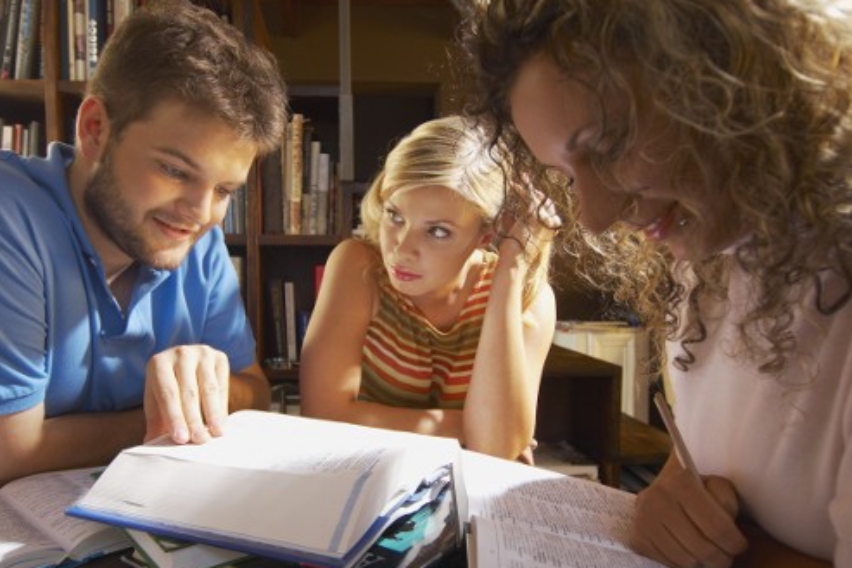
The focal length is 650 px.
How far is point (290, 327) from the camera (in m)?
2.135
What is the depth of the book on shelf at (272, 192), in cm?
203.5
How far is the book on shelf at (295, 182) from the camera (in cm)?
203.1
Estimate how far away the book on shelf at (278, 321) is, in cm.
212.5
